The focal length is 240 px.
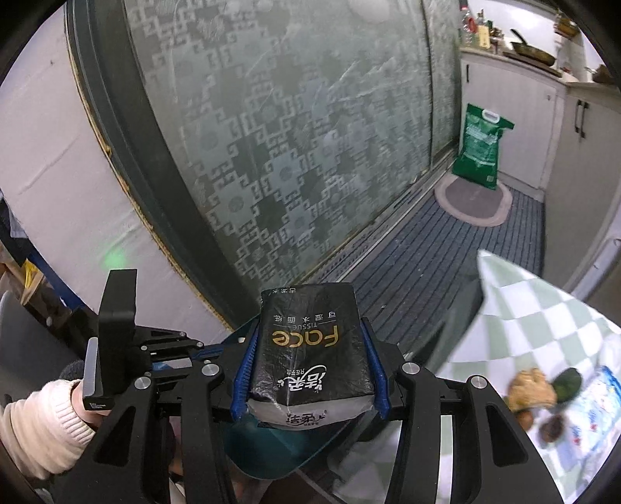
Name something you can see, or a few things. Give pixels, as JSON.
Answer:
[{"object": "checkered cloth", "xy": [536, 310]}, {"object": "frosted glass door", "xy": [295, 155]}]

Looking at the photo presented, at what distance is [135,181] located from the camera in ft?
0.73

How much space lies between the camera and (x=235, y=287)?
1.469 ft

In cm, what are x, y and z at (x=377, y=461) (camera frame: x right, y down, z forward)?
(4.7, 13.9, 11.7)

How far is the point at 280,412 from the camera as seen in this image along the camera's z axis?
0.246 feet

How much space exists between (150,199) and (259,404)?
11.38 inches

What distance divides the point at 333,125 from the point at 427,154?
60.8cm

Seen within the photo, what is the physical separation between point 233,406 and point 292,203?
43.2 centimetres

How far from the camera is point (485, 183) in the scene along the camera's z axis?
0.95 meters

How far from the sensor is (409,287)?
0.69 metres

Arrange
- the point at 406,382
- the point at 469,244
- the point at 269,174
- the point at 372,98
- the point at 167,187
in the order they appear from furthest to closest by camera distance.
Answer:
the point at 469,244 → the point at 372,98 → the point at 269,174 → the point at 167,187 → the point at 406,382

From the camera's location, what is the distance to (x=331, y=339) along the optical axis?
9.9 centimetres

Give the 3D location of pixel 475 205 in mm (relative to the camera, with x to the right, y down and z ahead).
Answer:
(760, -258, 883)

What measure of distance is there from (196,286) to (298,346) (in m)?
0.31

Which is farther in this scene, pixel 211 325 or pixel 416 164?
pixel 416 164

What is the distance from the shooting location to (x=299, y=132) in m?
0.39

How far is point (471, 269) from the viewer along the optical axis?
680 mm

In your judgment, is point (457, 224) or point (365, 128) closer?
point (365, 128)
